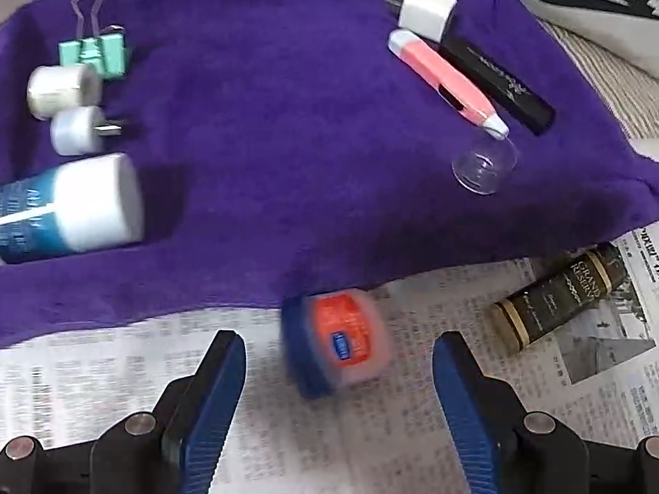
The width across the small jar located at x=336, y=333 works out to 3.5cm.
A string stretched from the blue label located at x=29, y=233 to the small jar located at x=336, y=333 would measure 12.0cm.
